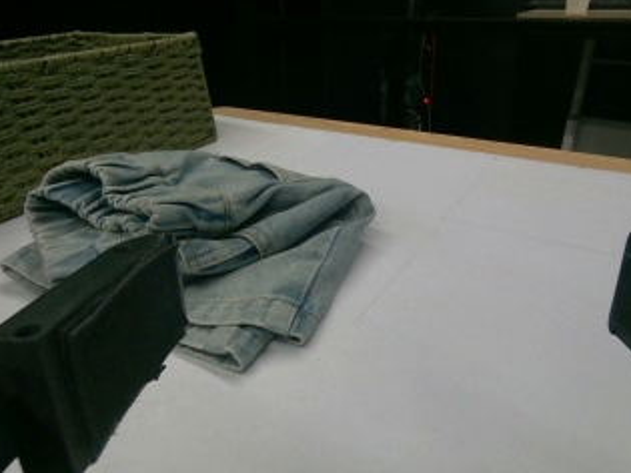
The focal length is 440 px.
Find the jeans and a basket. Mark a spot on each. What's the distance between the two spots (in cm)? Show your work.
Jeans: pixel (267, 223), depth ≈ 27.5 cm
Basket: pixel (49, 99), depth ≈ 37.2 cm
Difference across the image ≈ 23.6 cm
Depth difference = 37.2 − 27.5 = 9.7 cm
Total distance = √(difference across the image² + depth difference²) = √(23.6² + 9.7²) = 25.5 cm
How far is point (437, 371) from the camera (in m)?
0.21
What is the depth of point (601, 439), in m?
0.17
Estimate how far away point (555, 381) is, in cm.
20.1
